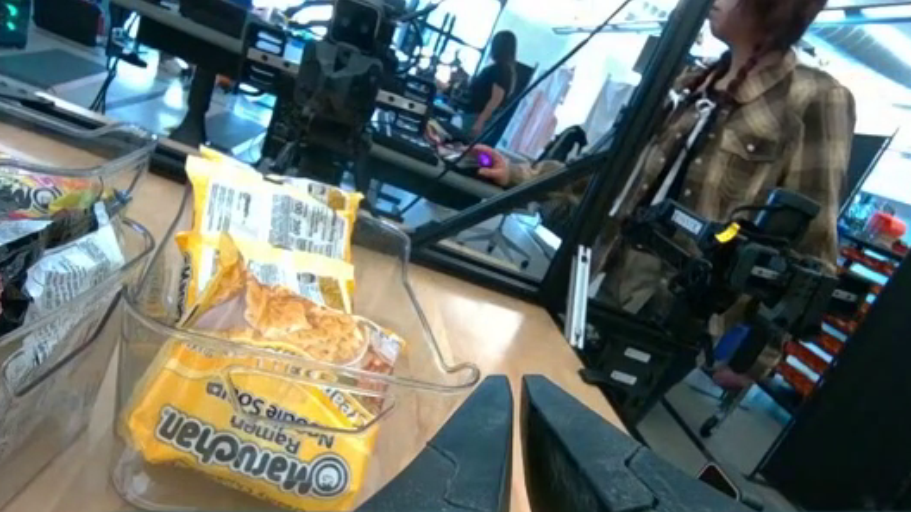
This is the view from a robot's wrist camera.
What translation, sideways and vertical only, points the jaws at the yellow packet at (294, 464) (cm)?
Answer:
Needs 9.5 centimetres left and 10.7 centimetres down to point at the yellow packet at (294, 464).
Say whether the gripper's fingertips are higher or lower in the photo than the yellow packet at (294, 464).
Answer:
In the photo, the gripper's fingertips appear higher than the yellow packet at (294, 464).
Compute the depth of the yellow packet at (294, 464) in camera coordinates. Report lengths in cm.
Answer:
The yellow packet at (294, 464) sits about 27.1 centimetres away.
